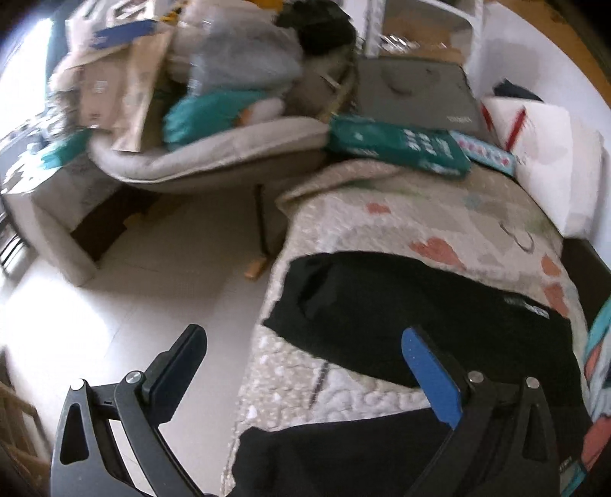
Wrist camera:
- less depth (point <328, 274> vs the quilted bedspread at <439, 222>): Point <328, 274>.
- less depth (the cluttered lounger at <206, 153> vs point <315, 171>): The cluttered lounger at <206, 153>.
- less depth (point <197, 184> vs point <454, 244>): Point <454, 244>.
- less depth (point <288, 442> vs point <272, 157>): Point <288, 442>.
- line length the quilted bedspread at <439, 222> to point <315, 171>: 0.273 m.
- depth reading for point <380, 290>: 0.262 m.
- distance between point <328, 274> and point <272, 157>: 0.262 m.
